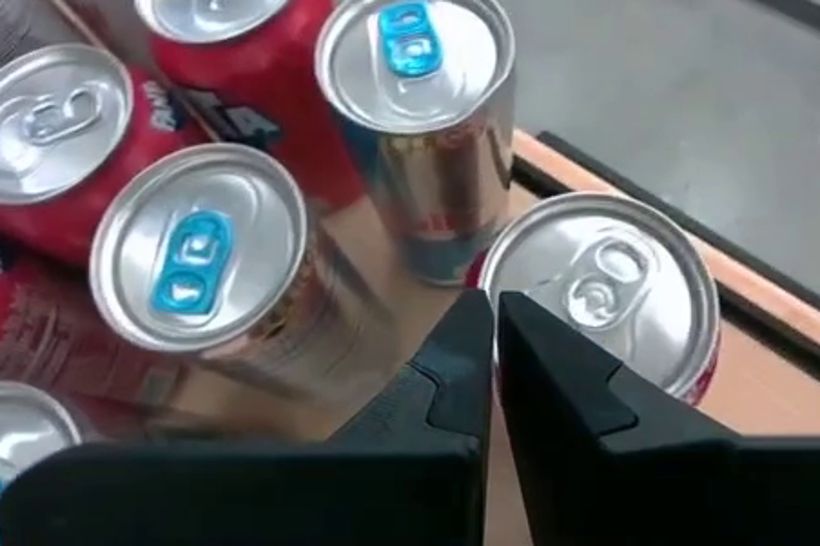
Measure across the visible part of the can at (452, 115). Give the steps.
Physical span ≈ 4.8 cm
Opposite edges: (356, 161), (514, 87)
Span in the image = sqrt((514 - 356)^2 + (161 - 87)^2) = 174 px
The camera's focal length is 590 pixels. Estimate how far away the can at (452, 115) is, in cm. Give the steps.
Distance = focal length * physical span / span in the image = 590 * 4.8 / 174 = 16.3 cm
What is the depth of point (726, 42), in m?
1.400
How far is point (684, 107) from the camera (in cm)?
133.7
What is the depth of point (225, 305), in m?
0.133
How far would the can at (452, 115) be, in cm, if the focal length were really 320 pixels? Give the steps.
Distance = focal length * physical span / span in the image = 320 * 4.8 / 174 = 8.8 cm
